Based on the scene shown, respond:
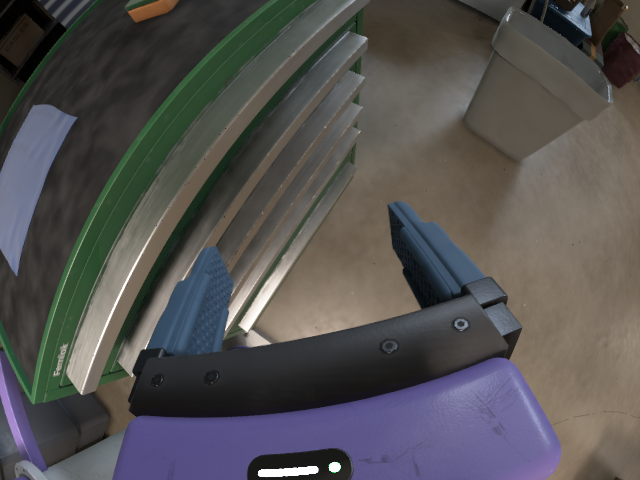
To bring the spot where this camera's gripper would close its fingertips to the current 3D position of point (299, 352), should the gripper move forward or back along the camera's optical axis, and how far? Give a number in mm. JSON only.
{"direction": "back", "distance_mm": 91}

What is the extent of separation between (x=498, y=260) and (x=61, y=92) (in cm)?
144.1

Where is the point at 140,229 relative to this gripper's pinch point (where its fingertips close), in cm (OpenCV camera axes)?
(-15.0, -1.3, 6.0)

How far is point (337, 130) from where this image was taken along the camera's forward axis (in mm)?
517

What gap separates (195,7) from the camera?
0.734 ft

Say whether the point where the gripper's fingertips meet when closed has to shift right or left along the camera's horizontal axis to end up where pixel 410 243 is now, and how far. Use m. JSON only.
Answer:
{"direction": "right", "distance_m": 0.045}

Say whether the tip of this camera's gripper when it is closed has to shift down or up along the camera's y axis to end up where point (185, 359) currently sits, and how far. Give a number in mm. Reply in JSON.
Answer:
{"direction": "down", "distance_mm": 29}

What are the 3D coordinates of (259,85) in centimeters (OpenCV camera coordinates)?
(-5.5, -14.2, 22.7)

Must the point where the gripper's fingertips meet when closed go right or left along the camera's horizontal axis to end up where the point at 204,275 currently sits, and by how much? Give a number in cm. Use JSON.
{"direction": "left", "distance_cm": 4.6}

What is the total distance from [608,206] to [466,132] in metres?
1.069

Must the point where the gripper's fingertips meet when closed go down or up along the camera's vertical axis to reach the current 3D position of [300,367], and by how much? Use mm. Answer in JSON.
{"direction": "down", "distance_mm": 25}

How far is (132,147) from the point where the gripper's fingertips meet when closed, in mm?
163

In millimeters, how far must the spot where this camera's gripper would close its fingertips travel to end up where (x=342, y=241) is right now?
986

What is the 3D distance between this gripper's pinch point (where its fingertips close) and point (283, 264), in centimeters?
64.2

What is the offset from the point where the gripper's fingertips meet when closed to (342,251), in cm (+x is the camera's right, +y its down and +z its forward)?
(9.8, 4.3, 97.4)

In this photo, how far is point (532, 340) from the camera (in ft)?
3.221

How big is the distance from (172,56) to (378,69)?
1.359 m

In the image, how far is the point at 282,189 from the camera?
0.417 m

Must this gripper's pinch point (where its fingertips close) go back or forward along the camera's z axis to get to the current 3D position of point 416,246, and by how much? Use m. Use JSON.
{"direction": "back", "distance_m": 0.047}

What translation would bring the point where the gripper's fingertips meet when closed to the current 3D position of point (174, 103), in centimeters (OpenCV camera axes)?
(-11.1, -11.5, 3.6)
